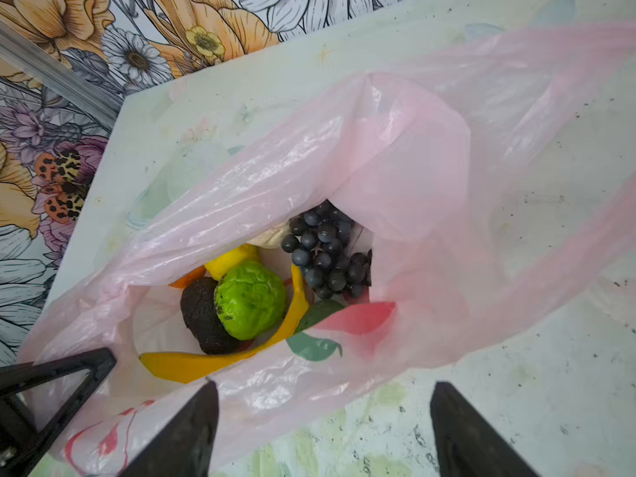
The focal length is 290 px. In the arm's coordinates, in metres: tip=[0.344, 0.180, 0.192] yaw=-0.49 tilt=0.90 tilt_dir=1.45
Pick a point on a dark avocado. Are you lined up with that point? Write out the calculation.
Dark avocado: at (201, 314)
Where the gripper would land, going straight down: (413, 364)
Error right in the image ≈ -0.204 m
Error up in the image ≈ 0.041 m
Image right, in the arm's axes = (cos(yaw), sin(yaw)) = (cos(-0.49), sin(-0.49)) = (0.882, -0.471)
Image up, in the arm's axes = (-sin(yaw), cos(yaw)) = (0.471, 0.882)
Move = error right · image right + error up · image up = -0.204 · (0.882, -0.471) + 0.041 · (0.471, 0.882) = (-0.161, 0.132) m
New position = tip + move = (0.344, 0.180) + (-0.161, 0.132) = (0.183, 0.312) m
Length of the move = √((-0.161)² + 0.132²) = 0.208 m
Lined up (within 0.02 m)? 0.208 ≥ 0.02, so no
